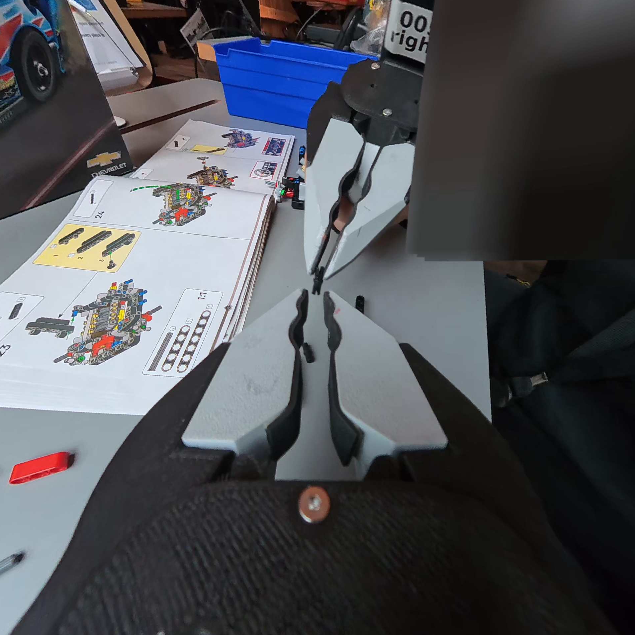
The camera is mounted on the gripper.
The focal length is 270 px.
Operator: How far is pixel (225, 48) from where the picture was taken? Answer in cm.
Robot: The range from the camera to pixel (225, 48) is 50.2 centimeters.
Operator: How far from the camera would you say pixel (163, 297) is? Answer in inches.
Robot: From the lens, pixel (163, 297) is about 8.8 inches away.
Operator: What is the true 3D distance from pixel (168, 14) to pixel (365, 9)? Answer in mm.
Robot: The distance of pixel (168, 14) from pixel (365, 9) is about 1723 millimeters.
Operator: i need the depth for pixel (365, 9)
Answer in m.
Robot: Pixel (365, 9) sits 0.772 meters from the camera.
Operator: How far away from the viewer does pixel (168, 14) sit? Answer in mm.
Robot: Pixel (168, 14) is at a depth of 1669 millimeters.
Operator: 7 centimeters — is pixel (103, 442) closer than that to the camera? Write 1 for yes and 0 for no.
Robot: 0
